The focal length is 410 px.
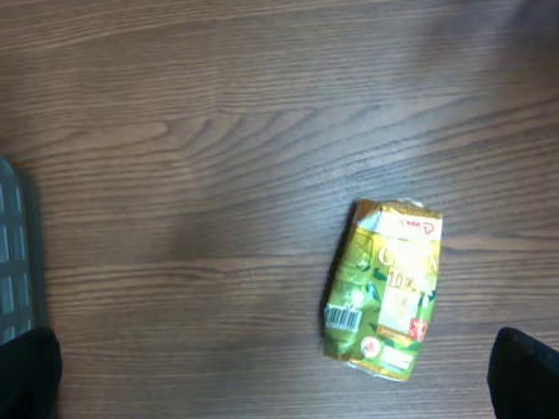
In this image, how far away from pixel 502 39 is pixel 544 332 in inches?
9.90

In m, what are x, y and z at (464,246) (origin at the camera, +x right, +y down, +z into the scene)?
(0.157, 0.031, 0.350)

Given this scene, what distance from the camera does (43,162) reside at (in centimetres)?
36.4

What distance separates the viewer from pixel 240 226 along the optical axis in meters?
0.36

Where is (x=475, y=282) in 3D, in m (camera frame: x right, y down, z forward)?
(0.164, 0.061, 0.349)

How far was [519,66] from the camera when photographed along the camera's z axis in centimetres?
35.5

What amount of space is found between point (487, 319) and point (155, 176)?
310 mm

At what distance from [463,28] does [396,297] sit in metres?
0.24

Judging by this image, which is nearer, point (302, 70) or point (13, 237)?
point (13, 237)

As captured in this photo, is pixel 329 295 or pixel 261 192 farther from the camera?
pixel 261 192

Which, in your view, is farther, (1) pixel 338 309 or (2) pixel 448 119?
(2) pixel 448 119

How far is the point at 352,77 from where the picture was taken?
1.178 ft

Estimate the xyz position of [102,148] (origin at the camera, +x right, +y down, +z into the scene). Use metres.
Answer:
(-0.159, -0.055, 0.363)

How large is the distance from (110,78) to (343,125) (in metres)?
0.21

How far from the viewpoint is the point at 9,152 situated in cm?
36.5

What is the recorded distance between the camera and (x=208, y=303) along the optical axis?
0.35 meters

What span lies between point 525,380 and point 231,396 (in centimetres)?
31.5

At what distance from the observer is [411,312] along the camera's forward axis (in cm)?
31.0

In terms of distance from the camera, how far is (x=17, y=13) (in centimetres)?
37.1

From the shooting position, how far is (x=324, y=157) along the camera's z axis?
0.36 metres

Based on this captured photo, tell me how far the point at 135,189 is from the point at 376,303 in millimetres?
225
